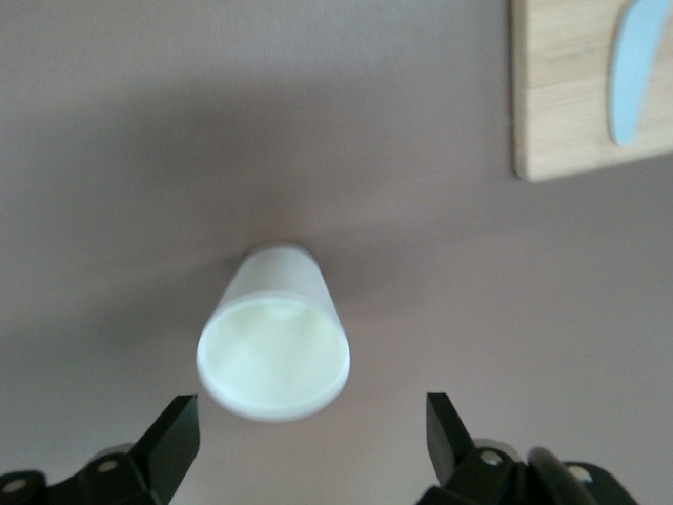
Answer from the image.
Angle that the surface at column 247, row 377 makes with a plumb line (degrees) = 14
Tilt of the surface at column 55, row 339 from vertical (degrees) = 90
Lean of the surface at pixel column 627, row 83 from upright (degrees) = 88
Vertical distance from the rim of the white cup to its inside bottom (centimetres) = 7.0
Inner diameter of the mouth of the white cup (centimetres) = 7.3
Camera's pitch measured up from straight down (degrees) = 26
